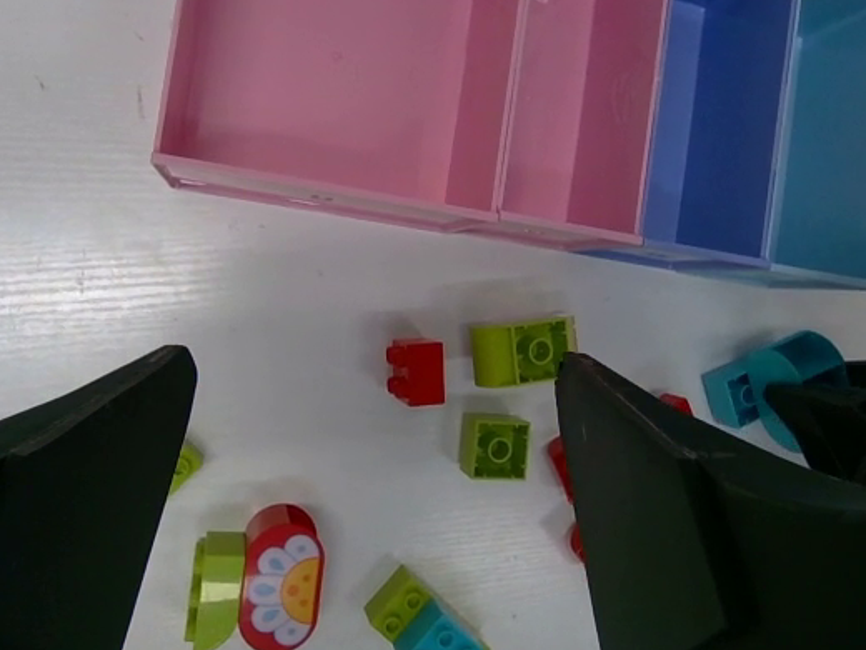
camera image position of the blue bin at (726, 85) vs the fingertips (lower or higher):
higher
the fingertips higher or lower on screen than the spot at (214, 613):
higher
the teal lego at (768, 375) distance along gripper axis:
11.8 cm
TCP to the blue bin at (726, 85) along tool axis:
24.7 cm
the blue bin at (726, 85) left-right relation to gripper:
right
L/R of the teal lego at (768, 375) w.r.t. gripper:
right
